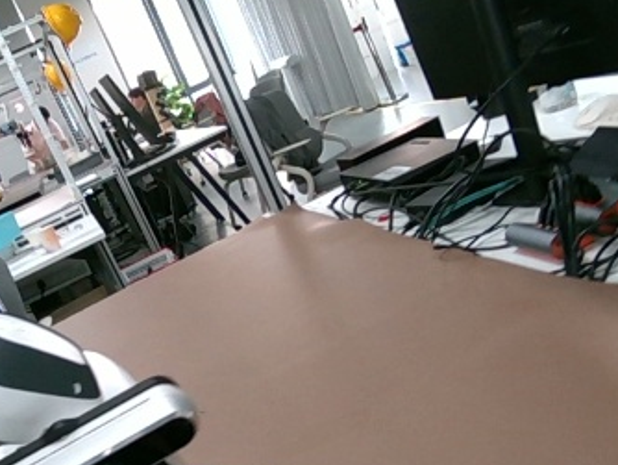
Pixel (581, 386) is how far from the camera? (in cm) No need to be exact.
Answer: 60 cm.
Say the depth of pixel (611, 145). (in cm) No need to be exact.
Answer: 101 cm.
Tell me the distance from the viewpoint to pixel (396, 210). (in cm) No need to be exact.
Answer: 123 cm.
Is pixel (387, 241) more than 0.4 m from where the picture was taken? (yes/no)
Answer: Yes.
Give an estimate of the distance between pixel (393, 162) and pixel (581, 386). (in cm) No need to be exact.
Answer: 85 cm.
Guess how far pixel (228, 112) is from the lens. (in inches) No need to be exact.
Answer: 60 in.
